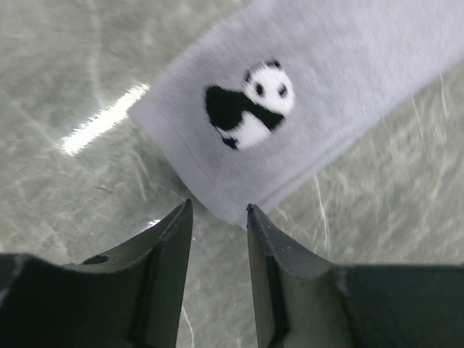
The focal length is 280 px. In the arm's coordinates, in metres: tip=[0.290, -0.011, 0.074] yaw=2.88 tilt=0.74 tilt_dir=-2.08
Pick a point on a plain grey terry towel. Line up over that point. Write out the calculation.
Plain grey terry towel: at (287, 80)
Spot straight below the gripper: (205, 185)
Offset right in the image ≈ 0.062 m
Offset up in the image ≈ 0.078 m
Image right, in the arm's axes = (cos(yaw), sin(yaw)) = (cos(2.88), sin(2.88)) = (-0.966, 0.259)
Image up, in the arm's axes = (-sin(yaw), cos(yaw)) = (-0.259, -0.966)
Move = offset right · image right + offset up · image up = 0.062 · (-0.966, 0.259) + 0.078 · (-0.259, -0.966) = (-0.080, -0.059) m
New position = tip + move = (0.290, -0.011) + (-0.080, -0.059) = (0.210, -0.070) m
Distance to move = √((-0.080)² + (-0.059)²) = 0.099 m
Lined up to begin with (within 0.02 m)? 0.099 ≥ 0.02, so no
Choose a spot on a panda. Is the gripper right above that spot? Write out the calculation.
Panda: at (245, 115)
Spot straight below the gripper: (205, 185)
Offset right in the image ≈ 0.029 m
Offset up in the image ≈ 0.051 m
Image right, in the arm's axes = (cos(yaw), sin(yaw)) = (cos(2.88), sin(2.88)) = (-0.966, 0.259)
Image up, in the arm's axes = (-sin(yaw), cos(yaw)) = (-0.259, -0.966)
Move = offset right · image right + offset up · image up = 0.029 · (-0.966, 0.259) + 0.051 · (-0.259, -0.966) = (-0.041, -0.042) m
New position = tip + move = (0.290, -0.011) + (-0.041, -0.042) = (0.249, -0.053) m
Distance to move = √((-0.041)² + (-0.042)²) = 0.059 m
Lined up (within 0.02 m)? 0.059 ≥ 0.02, so no
